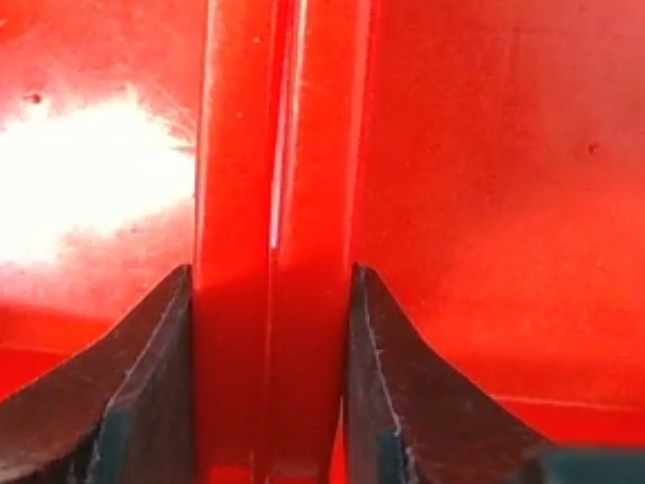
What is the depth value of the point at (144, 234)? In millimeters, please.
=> The depth of the point at (144, 234) is 213 mm.
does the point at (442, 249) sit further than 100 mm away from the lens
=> yes
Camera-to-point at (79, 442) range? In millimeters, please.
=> In camera coordinates, the point at (79, 442) has a depth of 75 mm.
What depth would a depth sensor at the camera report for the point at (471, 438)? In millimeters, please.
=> The range from the camera to the point at (471, 438) is 79 mm.
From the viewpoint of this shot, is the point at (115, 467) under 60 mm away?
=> no
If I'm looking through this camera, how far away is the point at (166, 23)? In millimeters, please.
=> The z-distance from the camera to the point at (166, 23) is 192 mm.
